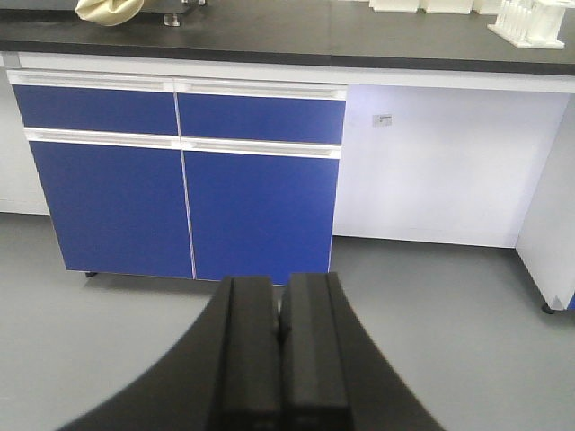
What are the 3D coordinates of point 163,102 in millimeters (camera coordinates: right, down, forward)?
(-261, -217, 1027)

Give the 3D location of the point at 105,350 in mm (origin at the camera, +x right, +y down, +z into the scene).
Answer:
(-449, 405, 1170)

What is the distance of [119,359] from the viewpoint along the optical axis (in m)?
1.146

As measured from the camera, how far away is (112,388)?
1.085 meters

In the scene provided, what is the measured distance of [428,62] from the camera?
0.907 meters

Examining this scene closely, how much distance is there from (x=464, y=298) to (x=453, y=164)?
414mm

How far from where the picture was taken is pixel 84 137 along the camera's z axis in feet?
3.588

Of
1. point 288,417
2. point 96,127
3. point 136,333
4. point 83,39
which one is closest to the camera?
point 288,417

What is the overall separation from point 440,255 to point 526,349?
0.404m

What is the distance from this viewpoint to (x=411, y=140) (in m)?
1.375

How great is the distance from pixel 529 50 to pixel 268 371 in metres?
1.091

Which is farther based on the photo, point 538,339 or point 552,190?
point 552,190

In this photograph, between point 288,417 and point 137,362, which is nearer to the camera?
point 288,417

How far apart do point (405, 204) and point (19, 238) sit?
1.341m

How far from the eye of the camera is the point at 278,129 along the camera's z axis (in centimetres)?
103.2

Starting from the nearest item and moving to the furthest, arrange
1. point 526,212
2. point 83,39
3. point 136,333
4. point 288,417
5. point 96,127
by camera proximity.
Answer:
point 288,417
point 83,39
point 96,127
point 136,333
point 526,212

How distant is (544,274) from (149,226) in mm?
1161

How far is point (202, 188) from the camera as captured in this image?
3.709 feet

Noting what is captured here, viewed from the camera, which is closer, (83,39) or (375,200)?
(83,39)

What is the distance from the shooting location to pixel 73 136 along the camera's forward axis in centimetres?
109.6

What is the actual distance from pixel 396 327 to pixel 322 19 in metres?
0.882

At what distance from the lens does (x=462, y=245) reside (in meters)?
1.573

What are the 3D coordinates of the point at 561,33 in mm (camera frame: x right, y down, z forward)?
(726, -416, 1135)
